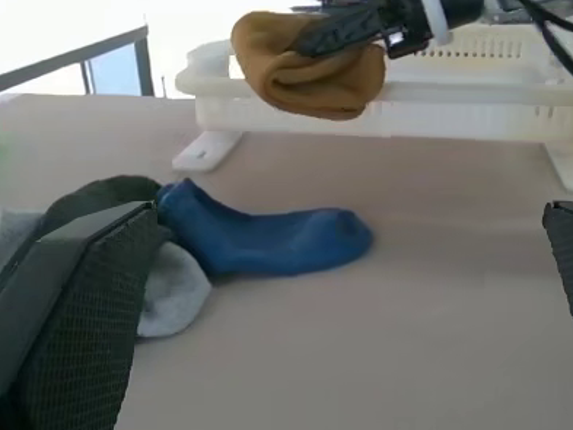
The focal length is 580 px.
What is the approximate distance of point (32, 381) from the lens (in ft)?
0.200

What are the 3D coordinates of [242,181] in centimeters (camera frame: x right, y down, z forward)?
(-3.9, -3.1, 52.8)

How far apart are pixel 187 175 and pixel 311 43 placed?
0.709 feet

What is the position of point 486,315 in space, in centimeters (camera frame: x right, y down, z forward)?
(11.7, 5.9, 33.8)

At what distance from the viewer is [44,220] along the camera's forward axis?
35.9 centimetres

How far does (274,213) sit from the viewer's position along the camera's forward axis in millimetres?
469

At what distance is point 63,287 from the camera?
0.068 m

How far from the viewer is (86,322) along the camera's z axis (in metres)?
0.073

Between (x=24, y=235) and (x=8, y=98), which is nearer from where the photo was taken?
(x=24, y=235)

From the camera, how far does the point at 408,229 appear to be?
433 mm

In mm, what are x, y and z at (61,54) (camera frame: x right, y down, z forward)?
(-477, -342, 1209)

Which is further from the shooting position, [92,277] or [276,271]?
[276,271]

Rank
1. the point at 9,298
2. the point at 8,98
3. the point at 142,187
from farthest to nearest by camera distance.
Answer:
the point at 8,98, the point at 142,187, the point at 9,298

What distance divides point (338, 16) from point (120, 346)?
33.3 centimetres

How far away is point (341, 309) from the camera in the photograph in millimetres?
354

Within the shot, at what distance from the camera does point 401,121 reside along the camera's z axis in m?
0.432

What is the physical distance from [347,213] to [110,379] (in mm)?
355

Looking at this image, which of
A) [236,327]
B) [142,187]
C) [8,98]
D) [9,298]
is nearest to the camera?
[9,298]

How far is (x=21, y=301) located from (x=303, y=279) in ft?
1.060

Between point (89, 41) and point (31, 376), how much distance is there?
1366 mm

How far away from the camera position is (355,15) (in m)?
0.370

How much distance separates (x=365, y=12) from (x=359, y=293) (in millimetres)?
183
